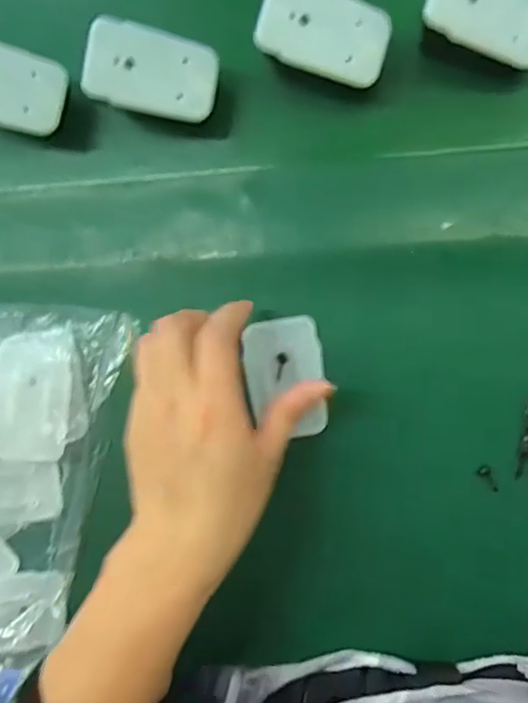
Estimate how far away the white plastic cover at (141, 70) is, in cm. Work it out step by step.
Edge pixels: (84, 55), (217, 85)
Physical size: about 7.6 cm
Size in the image = sqrt((217 - 84)^2 + (85 - 55)^2) = 136 px
Focal length: about 530 px
Distance = focal length * physical size / size in the image = 530 * 7.6 / 136 = 29.6 cm
